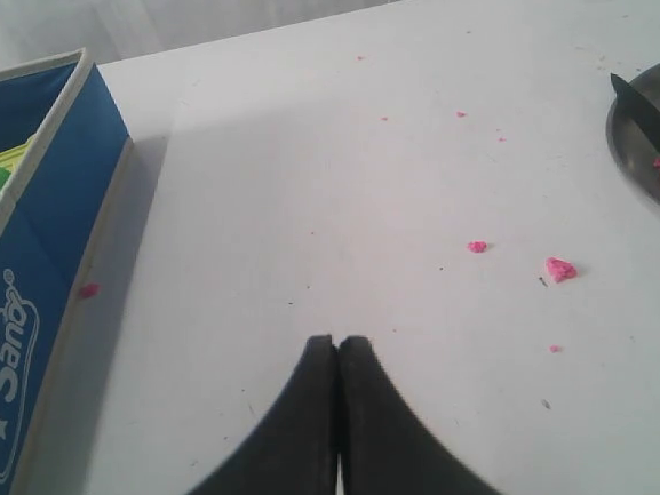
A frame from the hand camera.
So how far away from us is the point at [331, 132] in this picture? Measure in centimeters.
=> 44.2
Tell me how far into the scene the point at [430, 280] sits, measured from the camera. Measure in centimeters.
=> 30.2
Which of the point at [263, 381] and the point at [474, 50] is the camera farther from?
=> point at [474, 50]
Kindly provide the distance between the point at [331, 132] and the point at [609, 42]. Measure in centimeters.
=> 25.5
what is distance of the point at [217, 386] to the camera
Measure in centimeters.
=> 27.3
What depth does the camera see the point at [443, 117] at? Measure in centimeters.
=> 43.1
what's the real distance the point at [474, 50] to the point at [430, 280]
Measure in centimeters.
=> 30.1
